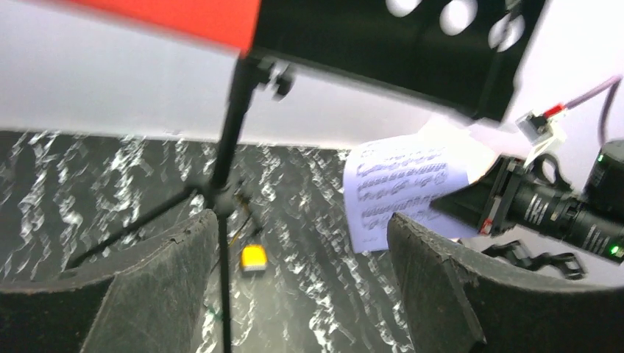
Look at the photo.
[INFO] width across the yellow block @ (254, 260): 4.9cm.
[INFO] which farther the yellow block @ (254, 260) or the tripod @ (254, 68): The yellow block.
